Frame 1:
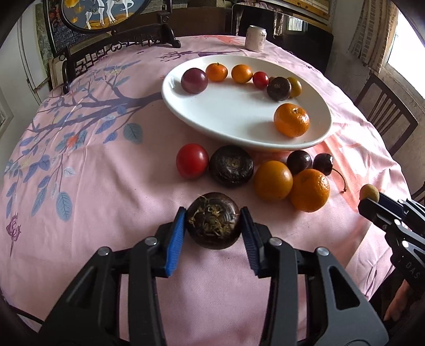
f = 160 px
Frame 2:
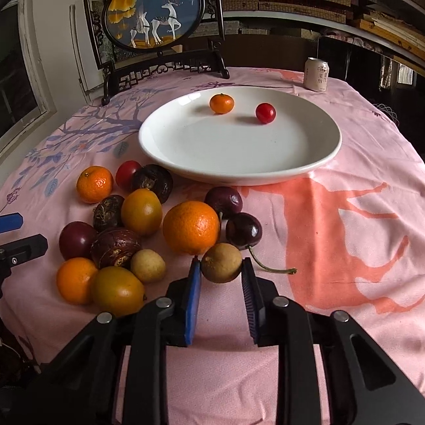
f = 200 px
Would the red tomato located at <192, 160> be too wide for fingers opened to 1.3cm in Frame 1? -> yep
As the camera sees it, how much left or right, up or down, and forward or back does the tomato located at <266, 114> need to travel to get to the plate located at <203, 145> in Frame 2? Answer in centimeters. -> left: 8.5cm, down: 5.4cm and back: 1.3cm
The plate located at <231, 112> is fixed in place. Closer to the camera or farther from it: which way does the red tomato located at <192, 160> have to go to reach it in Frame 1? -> farther
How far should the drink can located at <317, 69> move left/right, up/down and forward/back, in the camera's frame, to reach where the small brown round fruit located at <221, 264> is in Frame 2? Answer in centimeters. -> left: 23.8cm, down: 38.9cm and back: 25.6cm
